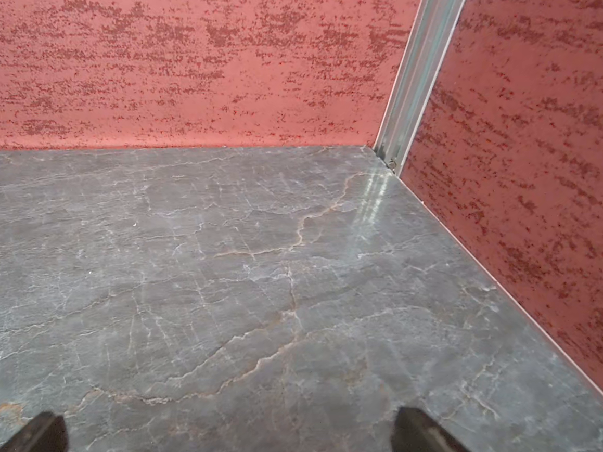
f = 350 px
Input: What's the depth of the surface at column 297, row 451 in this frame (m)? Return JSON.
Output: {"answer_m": 0.188}
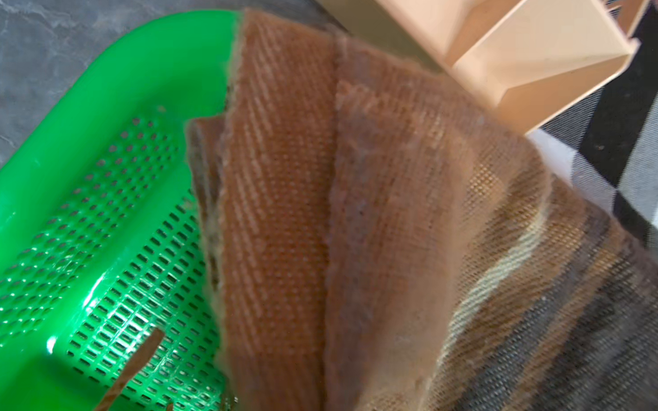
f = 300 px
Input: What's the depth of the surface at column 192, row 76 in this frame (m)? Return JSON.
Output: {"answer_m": 0.124}
